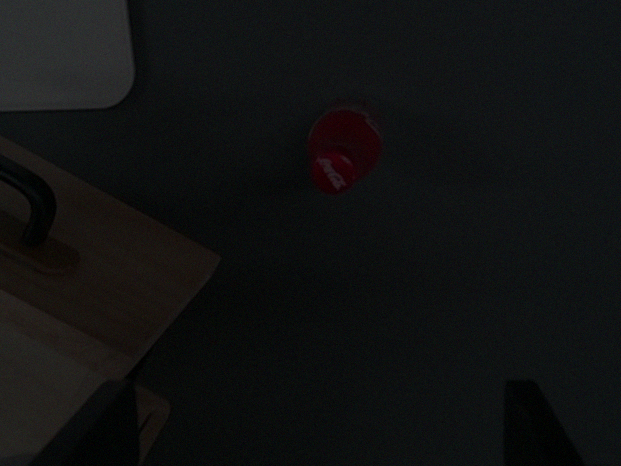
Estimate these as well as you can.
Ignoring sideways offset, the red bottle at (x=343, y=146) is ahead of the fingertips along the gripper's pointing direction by 24.6 centimeters.
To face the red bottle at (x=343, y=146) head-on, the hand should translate 0.2 centimeters right and 4.2 centimeters up.
